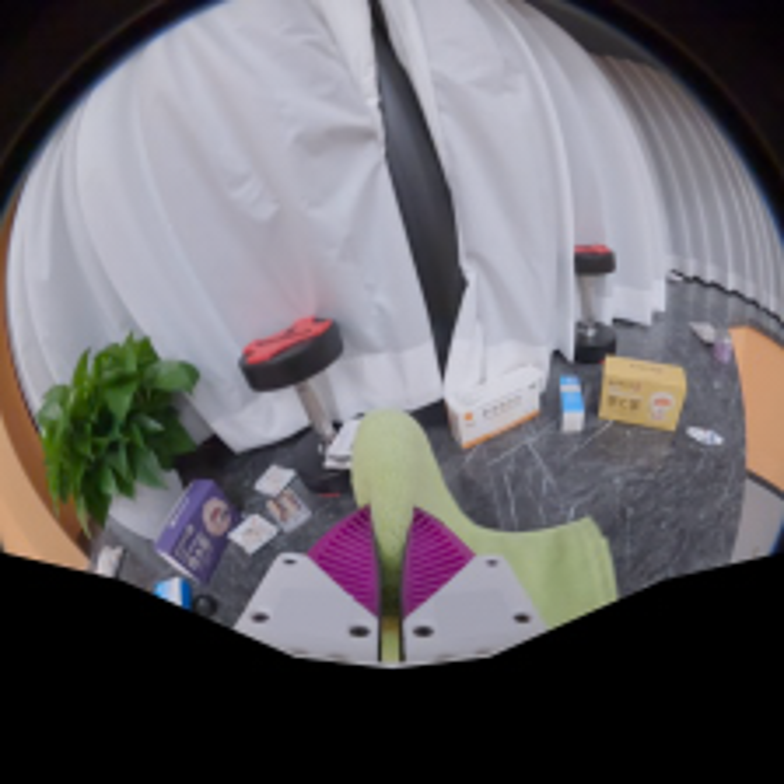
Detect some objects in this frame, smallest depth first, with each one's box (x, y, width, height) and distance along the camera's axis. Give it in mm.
blue white box: [154, 578, 38, 31]; 317 mm
purple box: [154, 480, 88, 104]; 373 mm
small white card: [228, 514, 48, 42]; 455 mm
blue white box: [560, 374, 24, 60]; 478 mm
small white card: [266, 490, 46, 42]; 483 mm
white orange box: [444, 368, 98, 80]; 497 mm
small white card: [256, 466, 42, 31]; 563 mm

